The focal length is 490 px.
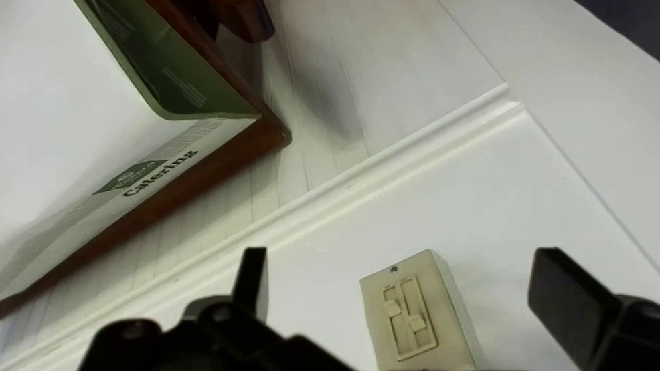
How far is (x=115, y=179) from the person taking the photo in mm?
561

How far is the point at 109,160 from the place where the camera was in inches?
18.45

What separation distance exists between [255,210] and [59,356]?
373mm

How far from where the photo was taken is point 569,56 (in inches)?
20.39

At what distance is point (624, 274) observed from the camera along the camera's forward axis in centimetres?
36.0

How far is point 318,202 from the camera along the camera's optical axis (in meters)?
0.588

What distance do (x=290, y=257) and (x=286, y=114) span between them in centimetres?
28.1

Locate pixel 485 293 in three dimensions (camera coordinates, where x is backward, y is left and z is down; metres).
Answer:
(-0.409, -0.128, 0.090)

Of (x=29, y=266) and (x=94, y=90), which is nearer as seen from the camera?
(x=94, y=90)

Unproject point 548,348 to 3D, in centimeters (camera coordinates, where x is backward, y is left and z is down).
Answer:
(-35.6, -15.7, 11.8)

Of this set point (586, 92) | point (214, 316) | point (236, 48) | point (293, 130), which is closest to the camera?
point (214, 316)

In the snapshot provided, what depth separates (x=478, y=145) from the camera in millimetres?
520

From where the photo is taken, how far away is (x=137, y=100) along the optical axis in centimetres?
43.3

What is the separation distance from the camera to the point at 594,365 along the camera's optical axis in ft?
0.300

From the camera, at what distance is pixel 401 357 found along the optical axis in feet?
1.188

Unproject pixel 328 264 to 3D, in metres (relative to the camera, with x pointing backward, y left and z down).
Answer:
(-0.530, 0.002, 0.086)

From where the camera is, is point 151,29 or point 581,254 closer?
point 581,254

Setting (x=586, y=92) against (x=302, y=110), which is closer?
(x=586, y=92)

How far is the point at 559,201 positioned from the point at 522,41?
23.0 centimetres

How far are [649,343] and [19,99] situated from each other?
53.5cm

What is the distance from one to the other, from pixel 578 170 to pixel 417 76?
0.264 meters

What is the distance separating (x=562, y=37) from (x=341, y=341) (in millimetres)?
393

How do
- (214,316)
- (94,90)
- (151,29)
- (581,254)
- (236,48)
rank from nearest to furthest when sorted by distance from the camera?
1. (214,316)
2. (581,254)
3. (94,90)
4. (151,29)
5. (236,48)
